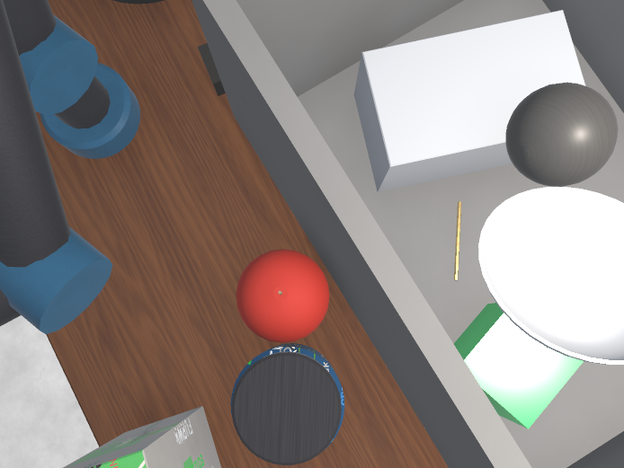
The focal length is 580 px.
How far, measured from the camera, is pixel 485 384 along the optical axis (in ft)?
1.320

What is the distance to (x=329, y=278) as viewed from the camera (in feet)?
1.573

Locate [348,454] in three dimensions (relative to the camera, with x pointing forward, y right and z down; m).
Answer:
(0.457, 0.029, 0.177)

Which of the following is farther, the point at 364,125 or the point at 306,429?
the point at 364,125

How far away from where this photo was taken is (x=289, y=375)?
0.365m

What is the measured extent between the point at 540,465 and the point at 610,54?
0.336m

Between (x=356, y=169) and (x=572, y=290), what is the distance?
0.192 meters

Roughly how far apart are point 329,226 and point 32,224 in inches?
6.24

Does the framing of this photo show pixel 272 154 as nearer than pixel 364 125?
Yes

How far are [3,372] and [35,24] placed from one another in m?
1.033

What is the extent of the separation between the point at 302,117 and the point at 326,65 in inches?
8.68

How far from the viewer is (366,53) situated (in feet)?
1.388

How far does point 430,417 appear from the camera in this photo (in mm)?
375

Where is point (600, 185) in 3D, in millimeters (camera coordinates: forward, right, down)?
(490, 242, -41)

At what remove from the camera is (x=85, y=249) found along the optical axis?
0.336 meters

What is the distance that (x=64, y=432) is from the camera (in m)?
1.142

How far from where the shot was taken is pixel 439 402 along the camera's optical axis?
0.295 metres

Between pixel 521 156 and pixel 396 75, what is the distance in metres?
0.109

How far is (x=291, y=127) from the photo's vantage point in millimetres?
271

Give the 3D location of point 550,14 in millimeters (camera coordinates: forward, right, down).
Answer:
(428, 175, -160)
